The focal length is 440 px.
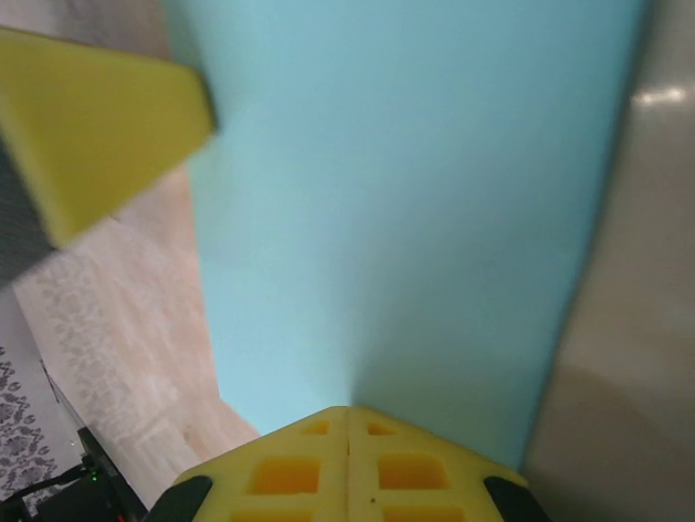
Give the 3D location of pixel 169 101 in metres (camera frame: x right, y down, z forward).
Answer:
(-0.034, -0.030, 0.082)

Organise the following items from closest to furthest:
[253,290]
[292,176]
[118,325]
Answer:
[292,176] < [253,290] < [118,325]

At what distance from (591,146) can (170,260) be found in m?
0.125

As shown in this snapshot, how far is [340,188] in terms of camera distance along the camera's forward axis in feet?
0.245

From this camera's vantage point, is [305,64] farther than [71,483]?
No

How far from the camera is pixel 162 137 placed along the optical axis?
0.082 meters

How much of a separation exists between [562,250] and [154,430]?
0.804 ft

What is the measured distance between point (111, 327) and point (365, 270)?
204 millimetres

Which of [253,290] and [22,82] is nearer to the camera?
[22,82]

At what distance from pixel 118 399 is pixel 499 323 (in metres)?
0.291

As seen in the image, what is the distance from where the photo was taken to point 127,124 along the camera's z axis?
0.246 ft

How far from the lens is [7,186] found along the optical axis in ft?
0.201

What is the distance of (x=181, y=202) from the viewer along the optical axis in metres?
0.121

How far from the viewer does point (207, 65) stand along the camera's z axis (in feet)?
0.300

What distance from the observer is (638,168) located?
0.044m

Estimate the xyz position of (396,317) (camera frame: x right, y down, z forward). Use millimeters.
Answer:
(8, 10, 75)

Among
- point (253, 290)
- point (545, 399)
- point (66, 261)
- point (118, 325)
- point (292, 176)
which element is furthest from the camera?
point (66, 261)

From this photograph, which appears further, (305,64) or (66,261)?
(66,261)

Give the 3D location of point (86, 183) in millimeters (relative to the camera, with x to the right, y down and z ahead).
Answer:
(-42, -13, 69)

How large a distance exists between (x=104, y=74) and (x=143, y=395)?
200 millimetres

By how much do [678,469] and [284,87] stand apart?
0.079m

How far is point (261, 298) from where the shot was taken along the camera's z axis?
106mm

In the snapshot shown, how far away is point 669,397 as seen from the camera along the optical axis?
4.8 cm
